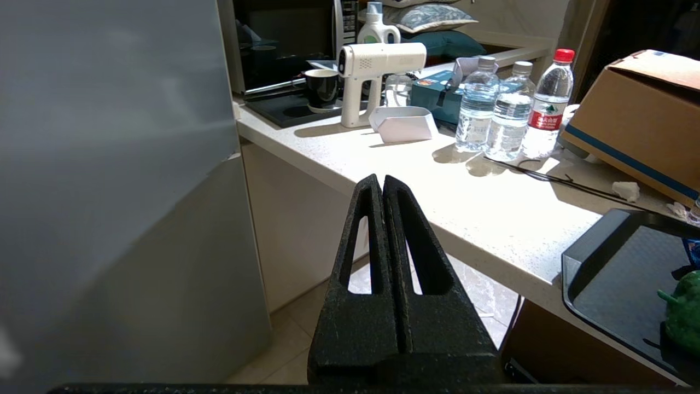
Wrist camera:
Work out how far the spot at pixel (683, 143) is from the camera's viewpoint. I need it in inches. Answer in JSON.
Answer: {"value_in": 19.1}
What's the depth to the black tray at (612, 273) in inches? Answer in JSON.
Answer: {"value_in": 16.4}
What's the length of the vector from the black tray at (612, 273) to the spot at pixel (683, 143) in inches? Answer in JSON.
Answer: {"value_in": 9.4}
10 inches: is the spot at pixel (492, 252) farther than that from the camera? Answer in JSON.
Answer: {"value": true}
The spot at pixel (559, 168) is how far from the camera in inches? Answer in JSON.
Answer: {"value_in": 24.5}
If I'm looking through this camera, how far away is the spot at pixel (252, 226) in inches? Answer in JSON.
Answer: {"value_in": 34.9}
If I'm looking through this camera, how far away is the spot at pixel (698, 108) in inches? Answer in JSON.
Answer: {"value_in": 18.3}
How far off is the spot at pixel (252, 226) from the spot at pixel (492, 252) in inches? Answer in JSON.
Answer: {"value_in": 24.4}
